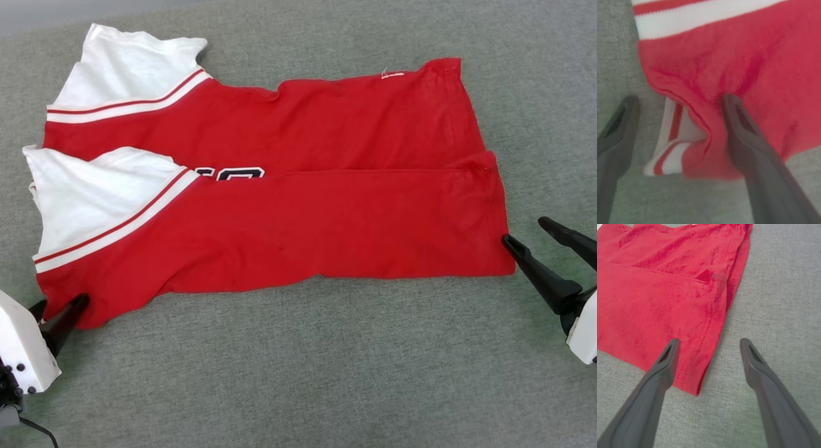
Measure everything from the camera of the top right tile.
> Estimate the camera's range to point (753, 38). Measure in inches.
Somewhere near 4.2 in.
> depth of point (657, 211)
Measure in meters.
That's 0.104 m.
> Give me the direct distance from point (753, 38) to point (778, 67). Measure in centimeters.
Roughly 2.0 cm in a straight line.
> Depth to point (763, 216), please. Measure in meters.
Approximately 0.069 m.
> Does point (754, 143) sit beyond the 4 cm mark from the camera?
yes
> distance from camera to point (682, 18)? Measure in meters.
0.094 m from the camera.
